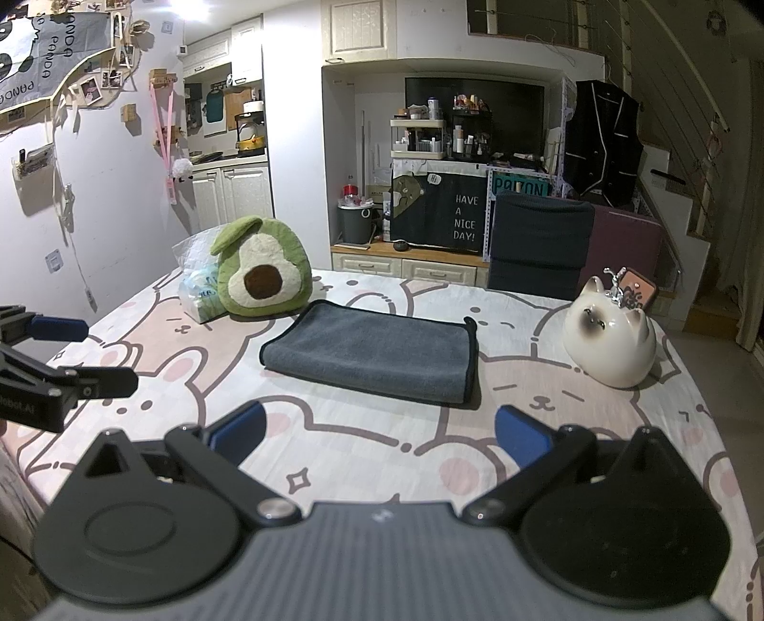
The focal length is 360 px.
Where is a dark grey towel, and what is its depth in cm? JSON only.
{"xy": [338, 346], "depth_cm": 53.1}
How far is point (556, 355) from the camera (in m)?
0.519
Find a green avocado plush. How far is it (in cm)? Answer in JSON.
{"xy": [263, 277], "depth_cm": 60.0}
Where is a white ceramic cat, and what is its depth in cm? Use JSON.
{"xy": [611, 341], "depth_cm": 42.5}
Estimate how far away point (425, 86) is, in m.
2.025
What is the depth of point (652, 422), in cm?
37.4
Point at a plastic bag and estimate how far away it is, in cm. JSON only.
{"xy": [197, 290], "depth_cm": 59.7}
